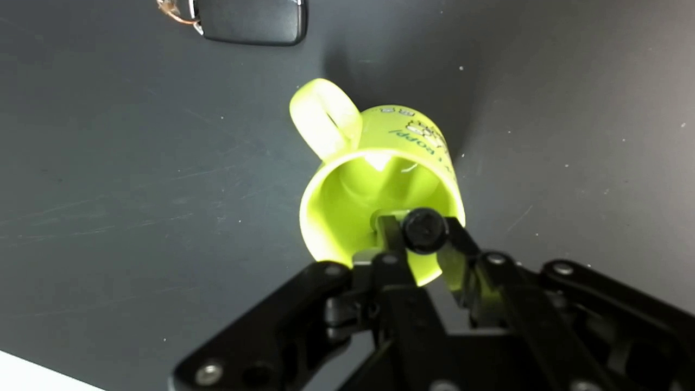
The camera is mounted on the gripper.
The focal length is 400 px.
### Give me the depth of point <504, 201>.
Looks like 296 mm.

### I need to know which of point <156, 213> and point <529, 114> is farther from the camera.
Point <156, 213>, it's more distant.

### Nearer to camera: point <135, 90>, or point <26, 317>?
Point <135, 90> is in front.

### point <412, 219> further than 300 mm from cam
no

### What's the distance to point <253, 103> from the camera position?
The depth is 289 mm.

### In the actual world, point <253, 103> is how far from point <504, 201>?
Estimated: 198 mm.

